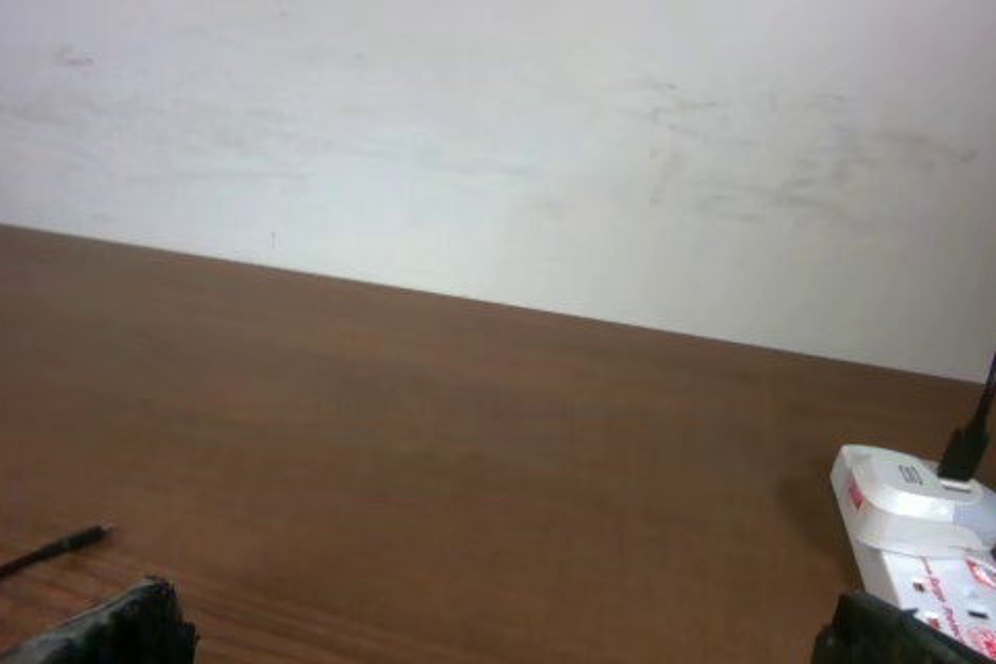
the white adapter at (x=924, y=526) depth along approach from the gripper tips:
20 centimeters
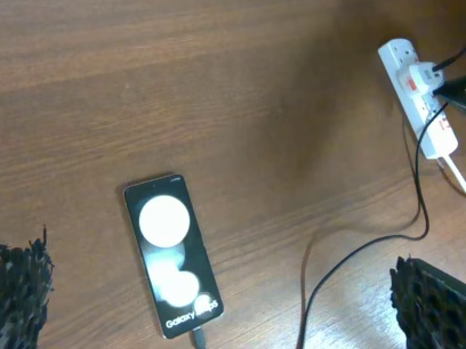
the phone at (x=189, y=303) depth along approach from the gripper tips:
21 centimeters
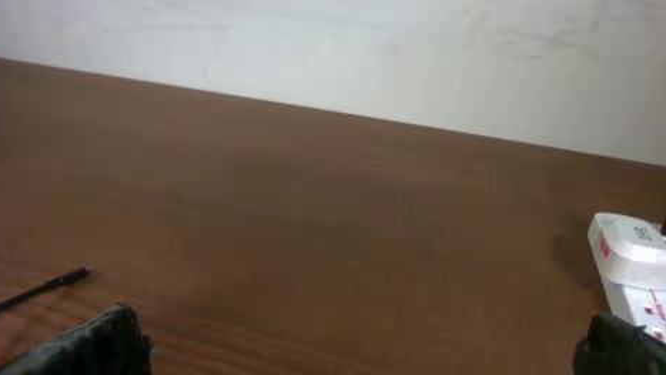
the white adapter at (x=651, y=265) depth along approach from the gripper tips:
20 centimeters
